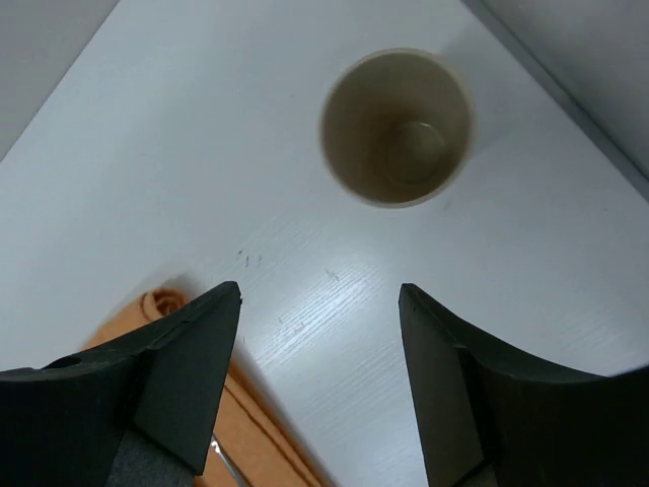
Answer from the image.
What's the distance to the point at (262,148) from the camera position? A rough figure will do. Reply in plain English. About 15 in from the camera.
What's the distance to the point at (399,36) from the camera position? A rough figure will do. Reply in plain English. About 13 in from the camera.
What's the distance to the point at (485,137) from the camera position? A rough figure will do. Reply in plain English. About 13 in from the camera.
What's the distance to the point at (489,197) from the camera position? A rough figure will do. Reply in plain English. About 13 in from the camera.
